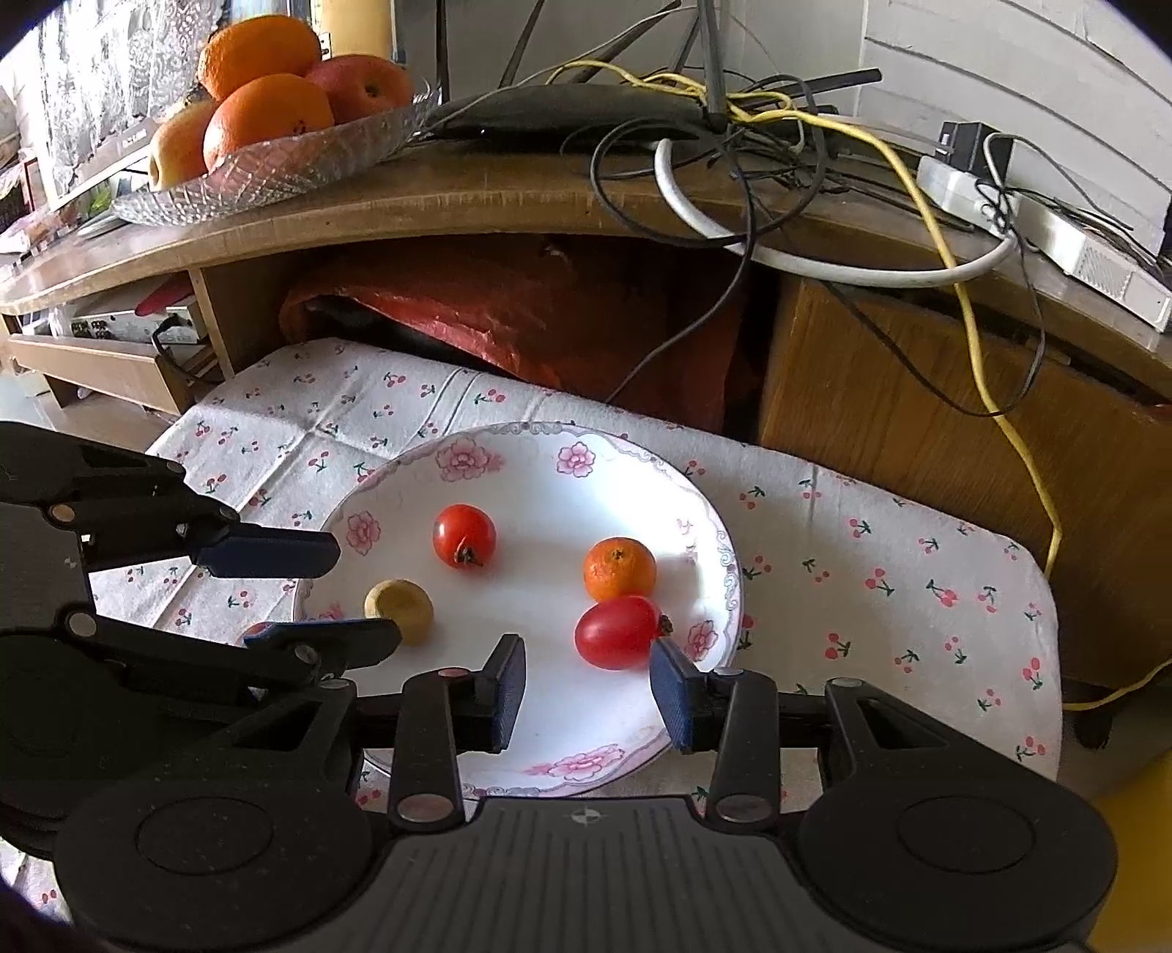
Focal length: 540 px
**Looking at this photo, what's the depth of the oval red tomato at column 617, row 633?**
The oval red tomato at column 617, row 633 sits about 19.6cm away.

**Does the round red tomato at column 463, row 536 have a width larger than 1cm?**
yep

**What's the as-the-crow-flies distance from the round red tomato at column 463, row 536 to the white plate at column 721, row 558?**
roughly 10.9cm

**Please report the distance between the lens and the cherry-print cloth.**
The cherry-print cloth sits about 24.4cm away.

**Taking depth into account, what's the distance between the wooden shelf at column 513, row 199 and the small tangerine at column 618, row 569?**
It comes to 17.4cm.

